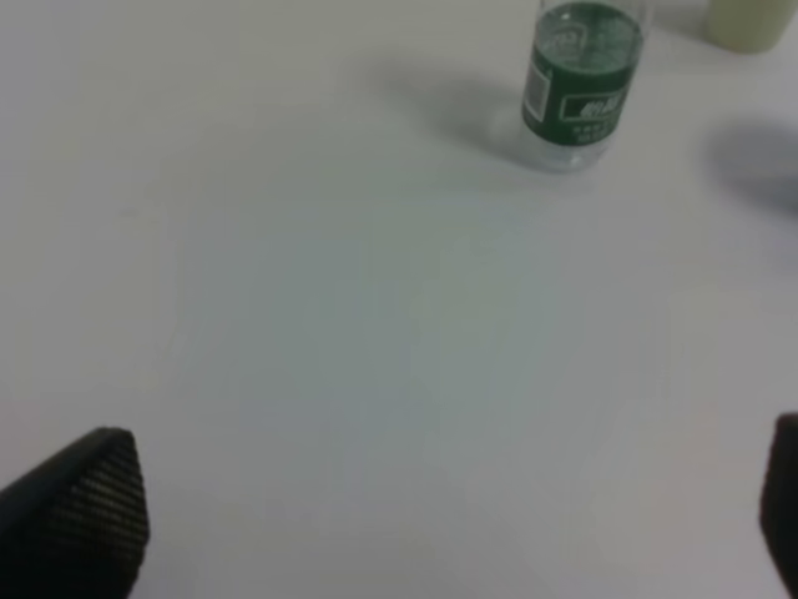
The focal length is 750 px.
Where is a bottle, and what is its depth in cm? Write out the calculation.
Pixel: (589, 43)
Edge pixels: (529, 72), (627, 90)
Size in the image = √((627 - 529)² + (90 - 72)²) = 100 px
Physical size ≈ 4.8 cm
Distance = focal length · physical size / size in the image = 750 · 4.8 / 100 = 36.0 cm
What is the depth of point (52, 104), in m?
0.445
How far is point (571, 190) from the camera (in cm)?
41.3
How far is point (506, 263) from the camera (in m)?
0.380
